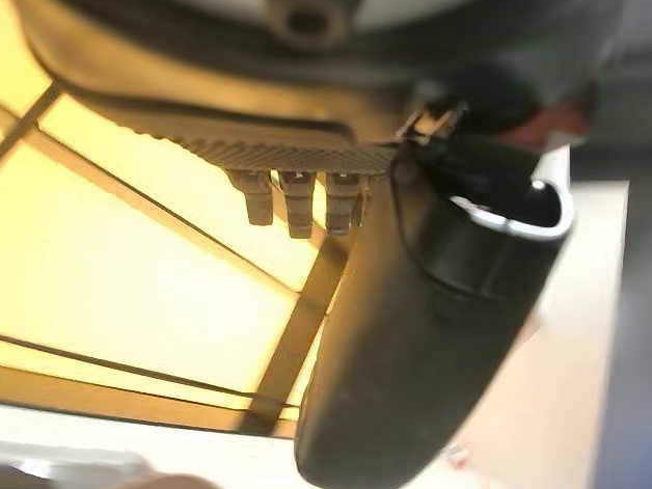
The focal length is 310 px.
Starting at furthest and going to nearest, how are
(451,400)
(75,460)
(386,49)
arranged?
(75,460)
(451,400)
(386,49)

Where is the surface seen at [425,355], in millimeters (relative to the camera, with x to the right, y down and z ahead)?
(21, 23, 65)

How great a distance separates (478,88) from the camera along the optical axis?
5.0 centimetres

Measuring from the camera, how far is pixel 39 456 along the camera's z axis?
275 mm

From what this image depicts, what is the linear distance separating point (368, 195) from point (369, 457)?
7.8cm

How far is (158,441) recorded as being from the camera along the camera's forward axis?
0.379 m

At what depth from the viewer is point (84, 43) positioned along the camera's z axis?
4.7 centimetres

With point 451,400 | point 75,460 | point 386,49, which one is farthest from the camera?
point 75,460

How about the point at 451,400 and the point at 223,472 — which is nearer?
the point at 451,400

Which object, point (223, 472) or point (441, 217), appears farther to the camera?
point (223, 472)

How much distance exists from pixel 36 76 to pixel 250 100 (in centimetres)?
48.3

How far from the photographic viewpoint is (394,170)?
0.061m

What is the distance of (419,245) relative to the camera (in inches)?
2.22

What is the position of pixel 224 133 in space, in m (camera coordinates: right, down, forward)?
(-0.020, -0.022, 0.064)

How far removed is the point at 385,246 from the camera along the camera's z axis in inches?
2.45

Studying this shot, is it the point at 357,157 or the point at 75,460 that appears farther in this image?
the point at 75,460

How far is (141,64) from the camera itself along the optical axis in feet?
0.162

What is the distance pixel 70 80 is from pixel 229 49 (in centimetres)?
2.8

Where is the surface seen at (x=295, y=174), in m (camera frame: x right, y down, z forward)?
(-0.011, -0.024, 0.109)

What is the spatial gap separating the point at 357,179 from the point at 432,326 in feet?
0.187

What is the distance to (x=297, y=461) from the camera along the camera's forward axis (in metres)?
0.105

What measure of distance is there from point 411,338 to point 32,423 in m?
0.424
